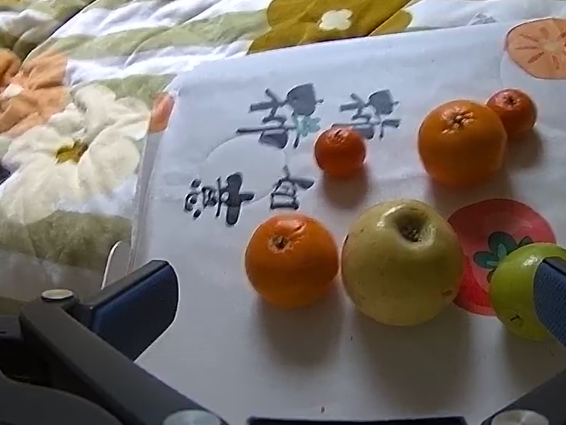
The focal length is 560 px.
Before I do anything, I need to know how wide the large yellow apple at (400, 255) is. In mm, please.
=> Approx. 68 mm.
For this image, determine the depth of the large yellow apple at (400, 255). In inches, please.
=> Approx. 11.4 in.
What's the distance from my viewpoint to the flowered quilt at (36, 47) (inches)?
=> Approx. 38.6 in.
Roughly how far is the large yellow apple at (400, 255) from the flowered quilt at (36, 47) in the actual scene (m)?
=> Approx. 0.991 m.
